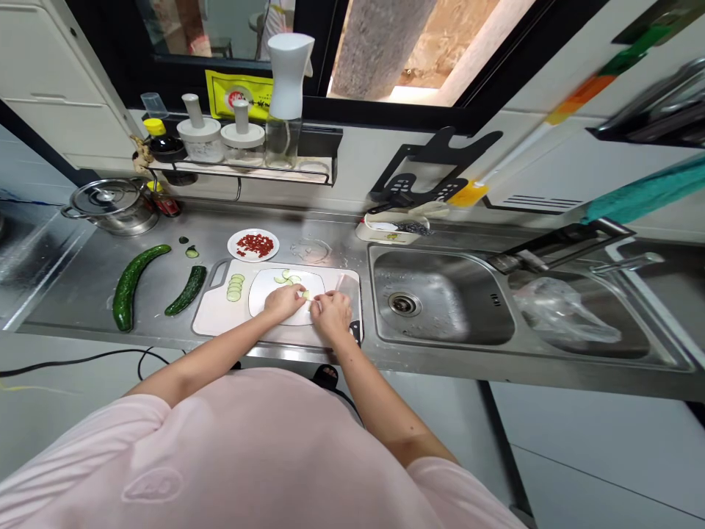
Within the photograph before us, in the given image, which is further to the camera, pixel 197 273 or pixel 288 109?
pixel 197 273

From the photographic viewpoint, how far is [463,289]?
96.9 cm

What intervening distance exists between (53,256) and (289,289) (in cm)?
67.2

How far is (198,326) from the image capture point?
18.00 inches

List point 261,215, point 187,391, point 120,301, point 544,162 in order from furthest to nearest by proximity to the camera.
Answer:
point 261,215
point 544,162
point 120,301
point 187,391

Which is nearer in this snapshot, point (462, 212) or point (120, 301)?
point (120, 301)

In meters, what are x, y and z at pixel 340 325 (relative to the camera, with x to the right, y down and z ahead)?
(-0.027, 0.165, 0.497)

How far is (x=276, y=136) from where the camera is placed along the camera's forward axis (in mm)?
374

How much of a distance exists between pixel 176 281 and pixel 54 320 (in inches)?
11.69

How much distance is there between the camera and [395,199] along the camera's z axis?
60.5cm

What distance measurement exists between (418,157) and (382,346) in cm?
54.3

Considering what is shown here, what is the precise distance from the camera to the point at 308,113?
444mm

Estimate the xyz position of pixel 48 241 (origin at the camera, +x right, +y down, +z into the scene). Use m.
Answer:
(-0.839, -0.085, 0.425)

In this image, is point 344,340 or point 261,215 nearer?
point 344,340

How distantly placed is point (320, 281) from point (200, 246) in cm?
36.3

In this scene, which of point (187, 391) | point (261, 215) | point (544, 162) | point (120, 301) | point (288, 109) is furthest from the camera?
point (261, 215)

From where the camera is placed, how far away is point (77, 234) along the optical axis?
0.464 metres

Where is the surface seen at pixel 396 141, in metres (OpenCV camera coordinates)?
(0.087, -0.348, 0.549)

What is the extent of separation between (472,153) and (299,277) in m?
0.496

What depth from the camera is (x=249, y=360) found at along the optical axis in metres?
1.312

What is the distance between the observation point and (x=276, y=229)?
2.290ft

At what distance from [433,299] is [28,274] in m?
1.227

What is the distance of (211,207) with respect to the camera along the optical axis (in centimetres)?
68.4
